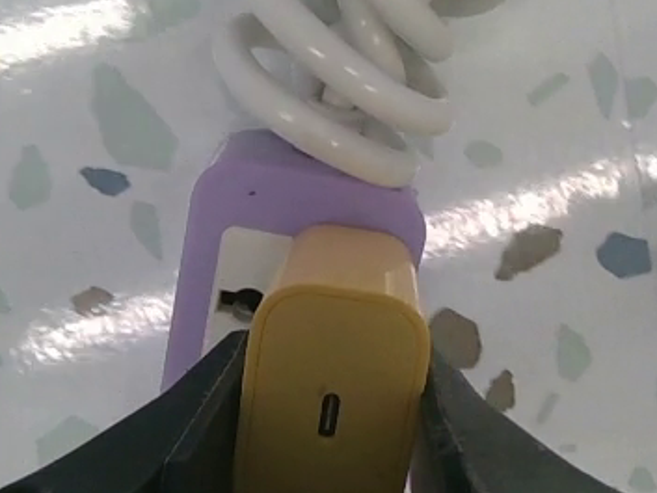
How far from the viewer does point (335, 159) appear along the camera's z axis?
138 mm

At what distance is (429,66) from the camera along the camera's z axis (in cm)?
15.5

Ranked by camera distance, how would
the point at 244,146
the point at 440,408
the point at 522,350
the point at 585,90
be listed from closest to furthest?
the point at 440,408 → the point at 244,146 → the point at 585,90 → the point at 522,350

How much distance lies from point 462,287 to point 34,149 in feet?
0.360

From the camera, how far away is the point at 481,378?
0.638ft

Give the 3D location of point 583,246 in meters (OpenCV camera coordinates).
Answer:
(0.066, 0.000, 0.183)

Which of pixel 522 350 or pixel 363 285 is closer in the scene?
pixel 363 285

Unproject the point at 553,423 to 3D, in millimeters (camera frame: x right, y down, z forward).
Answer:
(63, 49, 199)

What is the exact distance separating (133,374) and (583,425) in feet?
0.404

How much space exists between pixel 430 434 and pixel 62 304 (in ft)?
0.390

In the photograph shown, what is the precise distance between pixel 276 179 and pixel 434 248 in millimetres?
55

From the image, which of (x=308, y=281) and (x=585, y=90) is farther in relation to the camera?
(x=585, y=90)

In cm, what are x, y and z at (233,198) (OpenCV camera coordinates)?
(-1.9, -1.0, 14.7)

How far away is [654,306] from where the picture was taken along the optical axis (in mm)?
189

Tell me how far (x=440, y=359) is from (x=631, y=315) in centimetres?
9.0

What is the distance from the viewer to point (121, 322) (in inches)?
7.40

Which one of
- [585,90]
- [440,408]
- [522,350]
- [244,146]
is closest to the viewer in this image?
[440,408]

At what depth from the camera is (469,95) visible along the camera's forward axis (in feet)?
0.561

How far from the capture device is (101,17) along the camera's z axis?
0.540 ft

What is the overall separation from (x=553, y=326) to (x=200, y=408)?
11.7 cm

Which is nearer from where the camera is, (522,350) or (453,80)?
(453,80)

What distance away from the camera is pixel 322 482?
0.374 ft

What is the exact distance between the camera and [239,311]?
154 mm
